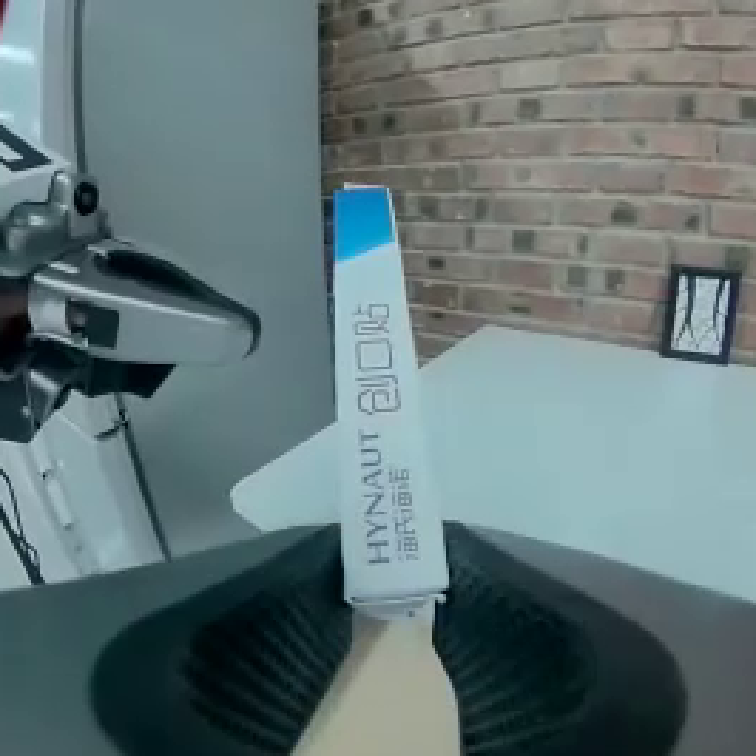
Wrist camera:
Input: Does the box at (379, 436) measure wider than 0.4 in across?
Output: yes
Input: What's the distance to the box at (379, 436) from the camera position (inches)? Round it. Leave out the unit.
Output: 4
